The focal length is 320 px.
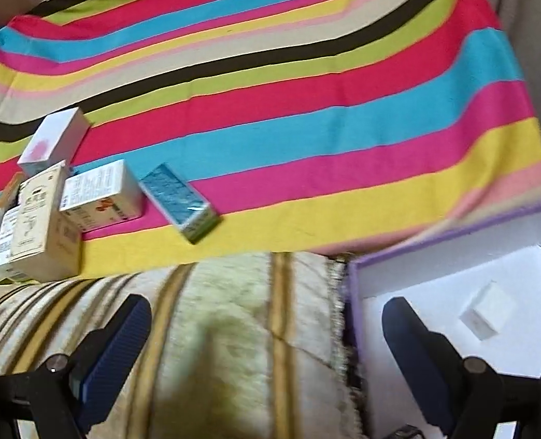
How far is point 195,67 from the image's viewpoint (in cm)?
39.8

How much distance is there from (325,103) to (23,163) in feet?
1.201

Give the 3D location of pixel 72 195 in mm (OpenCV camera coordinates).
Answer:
(-176, -20, 243)

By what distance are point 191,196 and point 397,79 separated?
0.837ft

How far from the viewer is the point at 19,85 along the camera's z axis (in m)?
0.429

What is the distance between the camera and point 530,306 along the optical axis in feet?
0.886

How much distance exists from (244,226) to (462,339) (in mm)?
252

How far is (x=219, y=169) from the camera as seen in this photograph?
290mm

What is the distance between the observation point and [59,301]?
18.4 centimetres

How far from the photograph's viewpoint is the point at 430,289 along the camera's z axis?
1.005ft

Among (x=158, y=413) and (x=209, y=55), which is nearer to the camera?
(x=158, y=413)

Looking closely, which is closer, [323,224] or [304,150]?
[323,224]

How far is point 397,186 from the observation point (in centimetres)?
25.4

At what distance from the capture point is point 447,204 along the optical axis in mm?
233

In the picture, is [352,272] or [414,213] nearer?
[352,272]

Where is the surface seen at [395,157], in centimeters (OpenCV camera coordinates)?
(11.3, -5.6, 26.9)

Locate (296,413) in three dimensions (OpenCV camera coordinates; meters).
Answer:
(0.012, 0.089, 0.126)

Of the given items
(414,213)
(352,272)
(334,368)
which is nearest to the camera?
(334,368)

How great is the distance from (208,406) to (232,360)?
2.8 cm

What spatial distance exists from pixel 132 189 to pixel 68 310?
125 millimetres

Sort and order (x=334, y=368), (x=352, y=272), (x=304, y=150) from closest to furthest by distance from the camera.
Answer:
(x=334, y=368) → (x=352, y=272) → (x=304, y=150)

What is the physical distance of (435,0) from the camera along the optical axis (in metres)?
0.296

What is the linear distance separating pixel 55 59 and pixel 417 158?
26.52 inches
